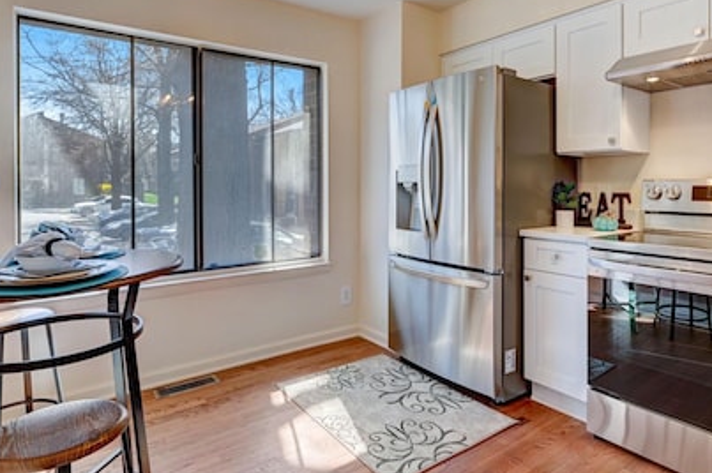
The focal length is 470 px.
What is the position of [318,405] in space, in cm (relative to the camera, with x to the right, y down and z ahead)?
(-19, 92, 278)

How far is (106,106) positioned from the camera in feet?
9.44

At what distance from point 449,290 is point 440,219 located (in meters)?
0.43

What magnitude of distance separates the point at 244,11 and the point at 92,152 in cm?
136

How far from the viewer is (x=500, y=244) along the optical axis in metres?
2.57

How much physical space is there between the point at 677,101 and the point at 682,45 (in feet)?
1.38

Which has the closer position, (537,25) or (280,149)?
(537,25)

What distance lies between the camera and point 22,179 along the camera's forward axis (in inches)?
106

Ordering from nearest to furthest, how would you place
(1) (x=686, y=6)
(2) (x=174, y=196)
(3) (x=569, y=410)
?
1. (1) (x=686, y=6)
2. (3) (x=569, y=410)
3. (2) (x=174, y=196)

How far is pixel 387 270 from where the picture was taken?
11.7 ft

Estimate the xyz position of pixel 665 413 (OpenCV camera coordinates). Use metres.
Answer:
(1.37, 0.77, 2.06)

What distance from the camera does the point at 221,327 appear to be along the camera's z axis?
335cm

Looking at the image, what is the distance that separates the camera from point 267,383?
310cm

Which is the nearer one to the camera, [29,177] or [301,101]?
[29,177]

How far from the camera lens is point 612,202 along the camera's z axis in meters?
2.73

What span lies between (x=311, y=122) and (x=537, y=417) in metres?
2.55

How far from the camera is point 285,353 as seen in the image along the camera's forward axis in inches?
142

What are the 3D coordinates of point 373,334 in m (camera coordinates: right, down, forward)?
(0.16, 0.75, 3.84)

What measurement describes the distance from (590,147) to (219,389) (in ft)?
8.63

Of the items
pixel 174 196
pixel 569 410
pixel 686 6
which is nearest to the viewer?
pixel 686 6

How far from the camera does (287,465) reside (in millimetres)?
2269

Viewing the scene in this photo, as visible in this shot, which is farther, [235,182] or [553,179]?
[235,182]

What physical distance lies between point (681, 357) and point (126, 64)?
11.0 ft
